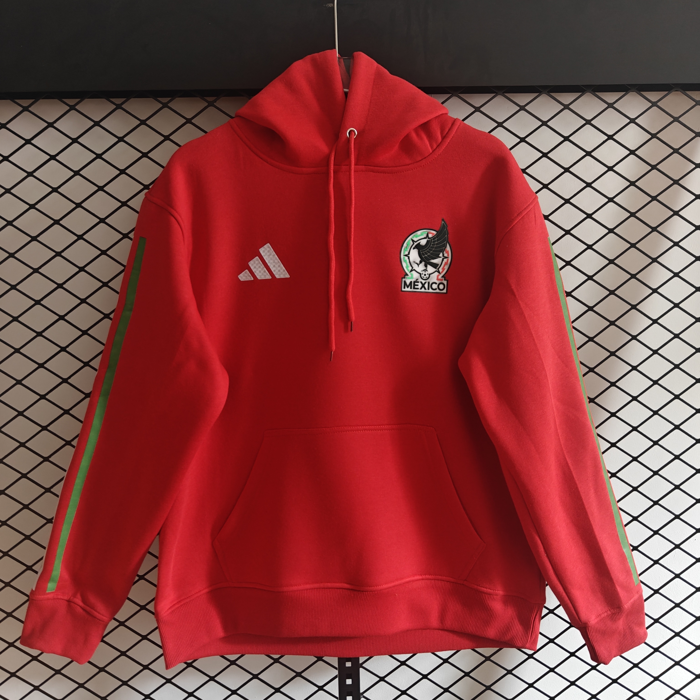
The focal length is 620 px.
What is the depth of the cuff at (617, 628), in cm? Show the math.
Edges: (588, 648), (644, 615)
Physical size ≈ 8.6 cm
Size in the image = √((644 − 588)² + (648 − 615)²) = 65 px
Depth = focal length × physical size / size in the image = 620 × 8.6 / 65 = 82.0 cm
